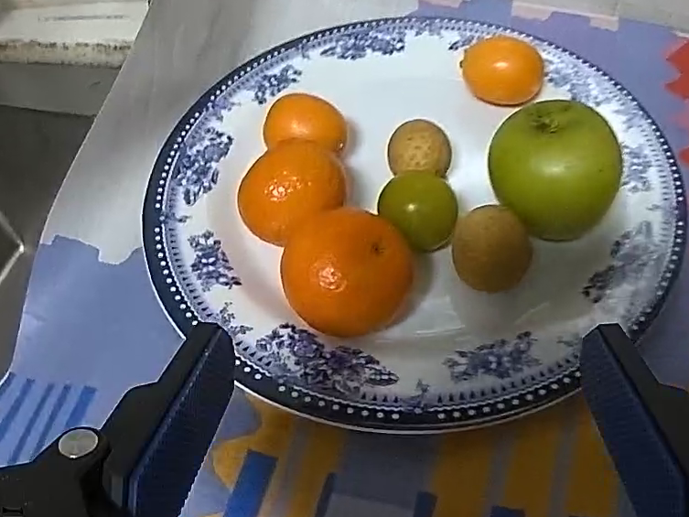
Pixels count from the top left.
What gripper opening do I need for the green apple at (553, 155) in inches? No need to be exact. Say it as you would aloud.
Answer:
two inches
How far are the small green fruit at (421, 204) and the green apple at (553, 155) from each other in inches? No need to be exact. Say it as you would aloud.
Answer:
two inches
